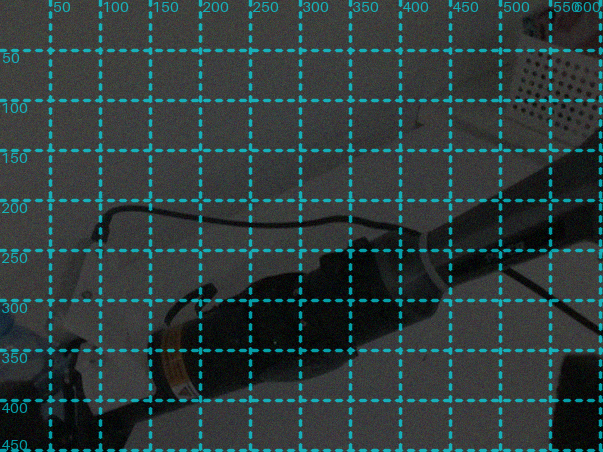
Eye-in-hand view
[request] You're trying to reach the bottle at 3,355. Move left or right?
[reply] left
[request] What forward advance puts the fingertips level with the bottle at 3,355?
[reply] 10.2 inches
